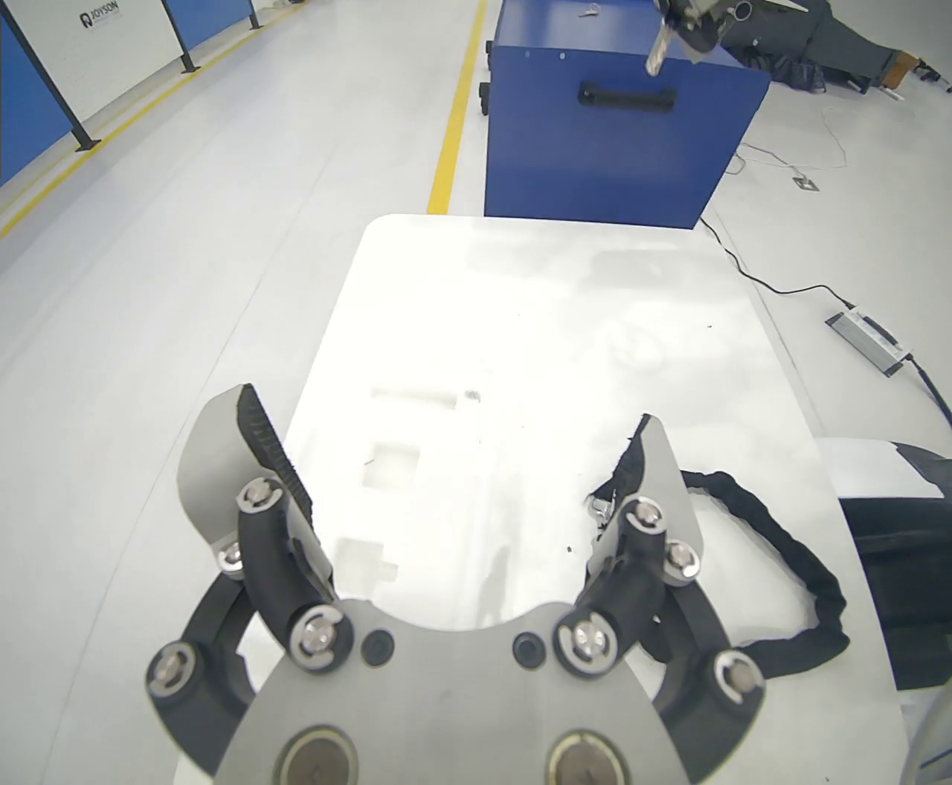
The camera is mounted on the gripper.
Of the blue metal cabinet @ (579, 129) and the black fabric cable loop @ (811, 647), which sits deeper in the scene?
the blue metal cabinet
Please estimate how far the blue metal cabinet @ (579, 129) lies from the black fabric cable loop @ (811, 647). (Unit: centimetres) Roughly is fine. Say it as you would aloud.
seventy centimetres
